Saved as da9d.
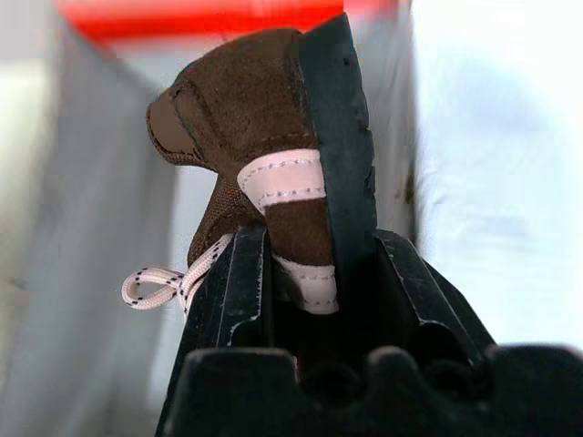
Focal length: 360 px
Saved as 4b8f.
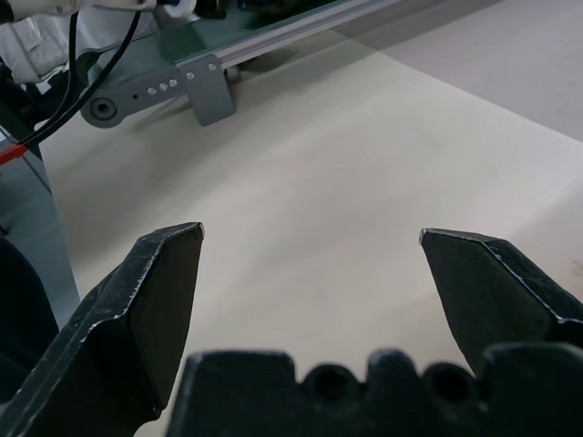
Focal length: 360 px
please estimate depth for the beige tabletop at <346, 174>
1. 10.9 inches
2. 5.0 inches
1
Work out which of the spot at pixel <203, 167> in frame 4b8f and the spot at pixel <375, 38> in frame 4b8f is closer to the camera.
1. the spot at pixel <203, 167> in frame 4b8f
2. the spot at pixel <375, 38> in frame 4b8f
1
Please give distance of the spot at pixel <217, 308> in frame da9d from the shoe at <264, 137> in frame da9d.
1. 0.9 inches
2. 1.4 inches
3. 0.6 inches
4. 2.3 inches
2
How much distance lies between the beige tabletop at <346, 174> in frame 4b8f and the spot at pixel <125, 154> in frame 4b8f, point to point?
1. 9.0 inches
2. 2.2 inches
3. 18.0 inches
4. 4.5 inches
1
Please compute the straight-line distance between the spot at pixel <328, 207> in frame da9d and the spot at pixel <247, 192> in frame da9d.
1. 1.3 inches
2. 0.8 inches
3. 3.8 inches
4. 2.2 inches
2
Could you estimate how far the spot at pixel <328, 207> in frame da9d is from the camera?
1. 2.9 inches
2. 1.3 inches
1
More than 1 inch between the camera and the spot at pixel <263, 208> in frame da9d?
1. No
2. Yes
2
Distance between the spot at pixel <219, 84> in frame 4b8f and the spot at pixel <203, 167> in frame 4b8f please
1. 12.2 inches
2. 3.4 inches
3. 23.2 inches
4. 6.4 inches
2
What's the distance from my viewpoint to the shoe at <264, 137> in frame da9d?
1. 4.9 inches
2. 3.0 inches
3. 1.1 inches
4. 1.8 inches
2
